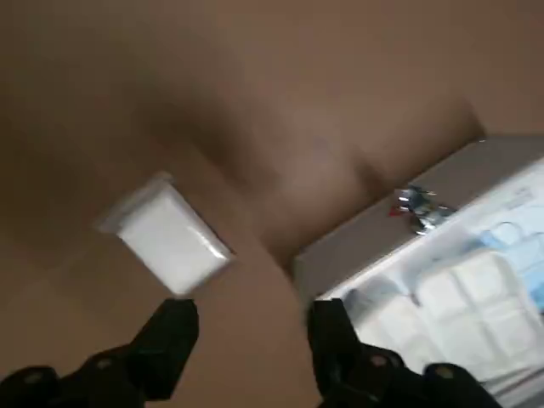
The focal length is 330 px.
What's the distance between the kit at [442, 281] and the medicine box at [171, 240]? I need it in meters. 0.255
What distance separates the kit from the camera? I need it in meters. 0.273
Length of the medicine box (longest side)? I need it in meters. 0.120
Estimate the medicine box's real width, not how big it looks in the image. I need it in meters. 0.073
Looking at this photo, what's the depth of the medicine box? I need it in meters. 0.334
